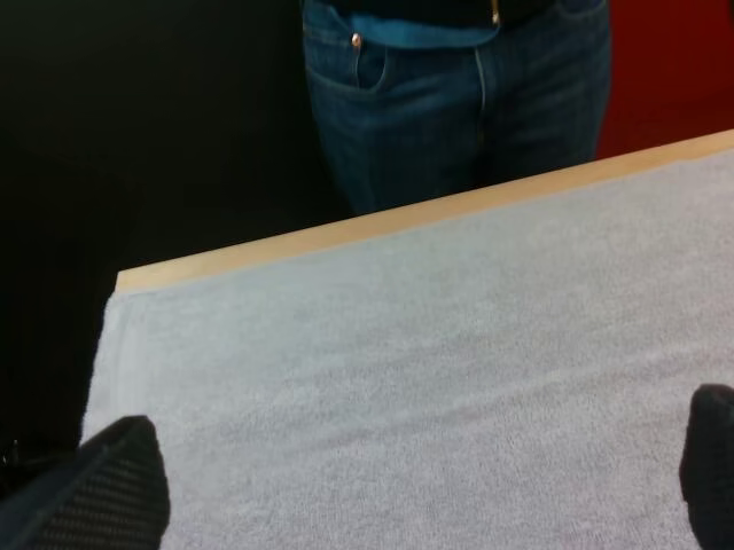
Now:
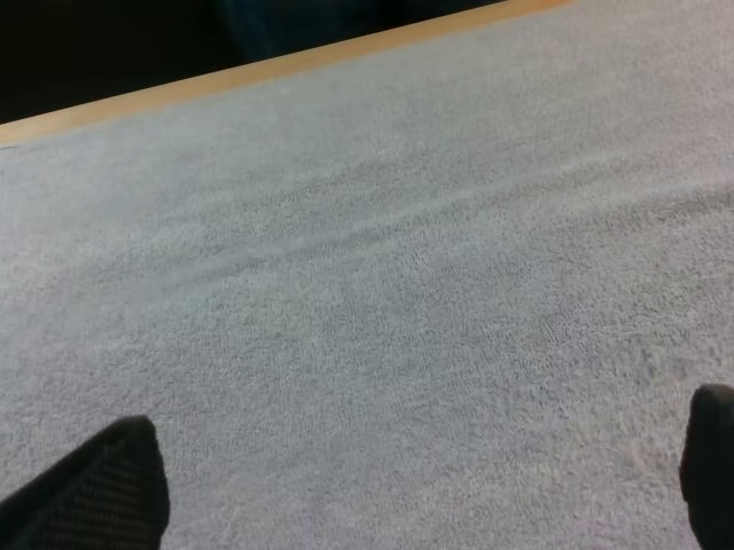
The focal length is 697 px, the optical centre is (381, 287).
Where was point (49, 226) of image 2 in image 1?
[185, 379]
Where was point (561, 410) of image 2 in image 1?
out of view
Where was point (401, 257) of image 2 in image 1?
[497, 439]
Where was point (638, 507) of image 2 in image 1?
out of view
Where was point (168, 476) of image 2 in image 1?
out of view
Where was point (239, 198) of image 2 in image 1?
[349, 363]
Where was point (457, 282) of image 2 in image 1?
[549, 472]
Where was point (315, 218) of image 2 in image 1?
[418, 390]
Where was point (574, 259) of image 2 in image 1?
[659, 457]
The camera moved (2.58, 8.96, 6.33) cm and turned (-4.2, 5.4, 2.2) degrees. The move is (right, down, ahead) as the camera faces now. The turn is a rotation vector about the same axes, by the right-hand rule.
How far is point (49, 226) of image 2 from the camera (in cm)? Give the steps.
In image 1: (185, 379)
Lens distortion: small
With the camera's turn undone = (185, 379) rotated by (4.2, -5.4, -2.2) degrees = (117, 338)
Shift in y = 338 - 226 = 112 px
Pixels from centre = 338 - 287 = 51 px
Depth = (focal length · move down - pixels from centre · move ahead) / shift = (697 · 8.96 - 51 · 6.33) / 112 = (6245.12 - 322.83) / 112 = 5922.29 / 112 = 52.9 cm
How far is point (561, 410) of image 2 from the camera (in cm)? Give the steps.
In image 1: out of view, so can't triangulate
Depth ≈ 35.5 cm
